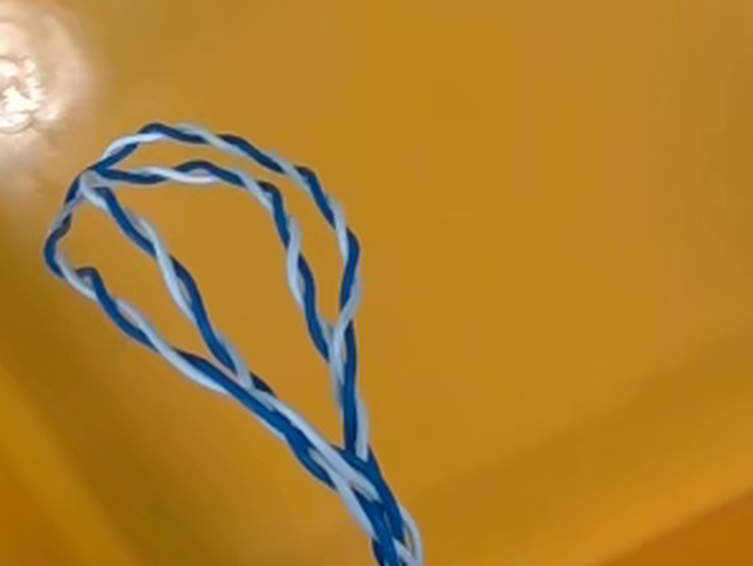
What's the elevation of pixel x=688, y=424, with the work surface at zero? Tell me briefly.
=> Its height is 0.0 cm.
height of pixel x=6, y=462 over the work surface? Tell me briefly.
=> It's 2.0 cm up.
